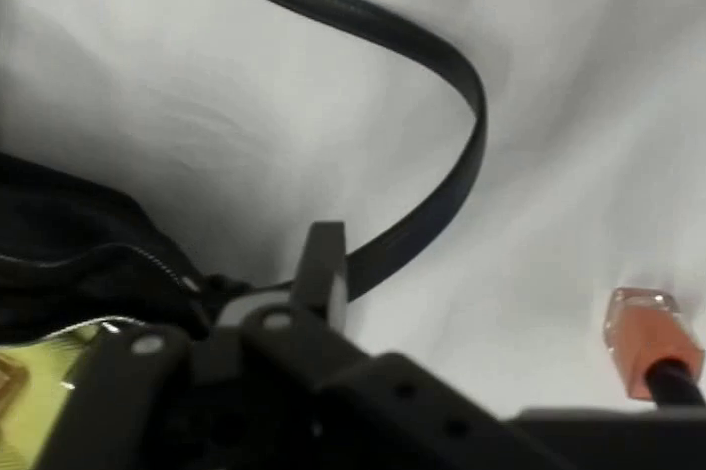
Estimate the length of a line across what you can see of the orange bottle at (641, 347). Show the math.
Physical size ≈ 4.1 cm
Opposite edges: (607, 347), (701, 347)
Size in the image = 701 - 607 = 94 px
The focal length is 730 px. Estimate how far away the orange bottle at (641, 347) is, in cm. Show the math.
Depth = focal length * physical size / size in the image = 730 * 4.1 / 94 = 31.8 cm
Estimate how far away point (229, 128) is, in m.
0.30
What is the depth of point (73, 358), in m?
0.30
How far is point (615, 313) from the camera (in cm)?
32.2
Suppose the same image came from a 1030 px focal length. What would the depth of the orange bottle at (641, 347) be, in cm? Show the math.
Depth = focal length * physical size / size in the image = 1030 * 4.1 / 94 = 44.9 cm
